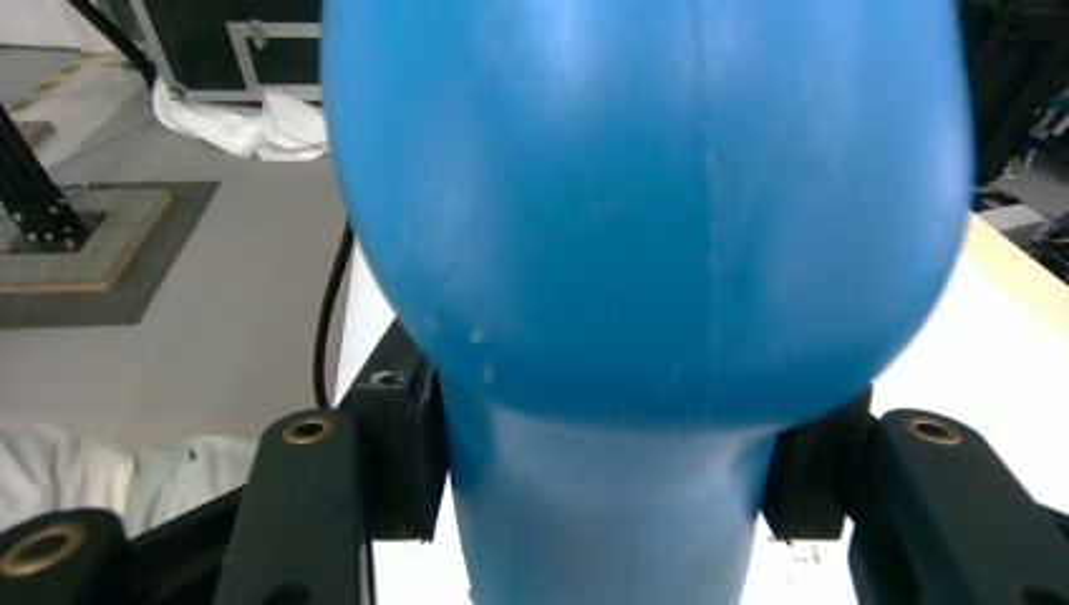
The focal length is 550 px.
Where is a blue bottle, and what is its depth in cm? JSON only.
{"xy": [654, 180], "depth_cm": 4.0}
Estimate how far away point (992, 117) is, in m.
1.698
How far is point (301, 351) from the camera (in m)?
1.247
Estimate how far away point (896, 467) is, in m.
0.063
